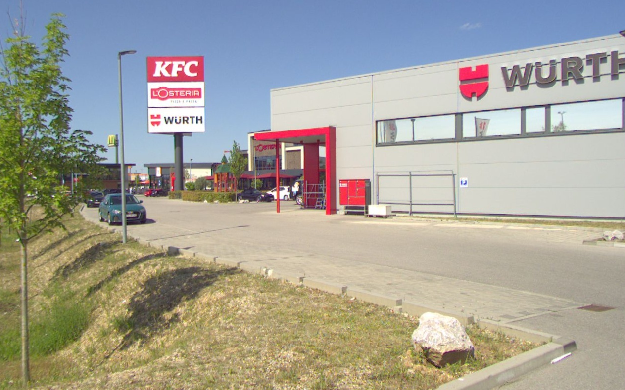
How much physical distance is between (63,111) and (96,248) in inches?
317

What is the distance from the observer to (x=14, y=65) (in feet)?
19.8

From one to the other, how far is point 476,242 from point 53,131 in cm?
1069

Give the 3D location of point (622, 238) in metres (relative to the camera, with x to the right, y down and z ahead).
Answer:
(7.60, 1.03, 13.18)

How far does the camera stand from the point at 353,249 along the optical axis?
12938mm

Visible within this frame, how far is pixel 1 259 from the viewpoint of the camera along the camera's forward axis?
68.7 feet

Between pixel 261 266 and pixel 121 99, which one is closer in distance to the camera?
pixel 261 266

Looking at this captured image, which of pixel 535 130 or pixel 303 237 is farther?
pixel 535 130

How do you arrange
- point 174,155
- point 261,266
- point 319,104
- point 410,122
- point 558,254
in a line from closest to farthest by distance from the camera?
point 261,266
point 558,254
point 410,122
point 319,104
point 174,155

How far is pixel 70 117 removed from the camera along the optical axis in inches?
315

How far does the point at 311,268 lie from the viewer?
402 inches

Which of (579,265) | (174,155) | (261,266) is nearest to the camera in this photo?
(261,266)

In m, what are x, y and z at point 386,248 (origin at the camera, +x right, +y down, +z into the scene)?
(1.88, 1.33, 12.98)

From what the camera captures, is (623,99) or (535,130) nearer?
(623,99)

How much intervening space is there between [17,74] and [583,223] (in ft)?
56.3

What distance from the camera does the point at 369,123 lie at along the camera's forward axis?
80.1ft

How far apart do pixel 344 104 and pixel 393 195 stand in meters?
5.11

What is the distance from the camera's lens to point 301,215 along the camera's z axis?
24.2 meters

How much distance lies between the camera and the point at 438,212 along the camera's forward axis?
75.9ft

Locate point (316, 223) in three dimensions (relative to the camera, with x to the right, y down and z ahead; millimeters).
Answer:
(138, 1113, 19975)

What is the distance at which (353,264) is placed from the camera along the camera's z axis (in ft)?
35.4

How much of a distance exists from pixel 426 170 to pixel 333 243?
33.7 ft

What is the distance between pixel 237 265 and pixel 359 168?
49.6ft
